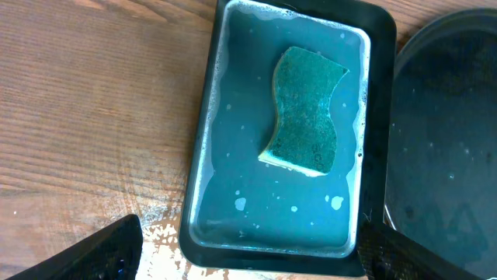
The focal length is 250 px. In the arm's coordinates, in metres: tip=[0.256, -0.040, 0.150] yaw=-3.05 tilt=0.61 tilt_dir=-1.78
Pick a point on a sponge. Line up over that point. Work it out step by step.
Sponge: pixel (300, 148)
Going straight down, the gripper lands at: (216, 193)
Offset right in the image ≈ 0.077 m
Offset up in the image ≈ 0.043 m
Image right, in the arm's axes = (cos(yaw), sin(yaw)) = (cos(-3.05), sin(-3.05)) = (-0.996, -0.091)
Image up, in the arm's axes = (-sin(yaw), cos(yaw)) = (0.091, -0.996)
Move = offset right × image right + offset up × image up = 0.077 × (-0.996, -0.091) + 0.043 × (0.091, -0.996) = (-0.073, -0.050) m
Target = tip + move = (0.256, -0.040) + (-0.073, -0.050) = (0.183, -0.090) m
Distance to move = √((-0.073)² + (-0.050)²) = 0.088 m
Lined up before moving (within 0.02 m)? 0.088 ≥ 0.02, so no
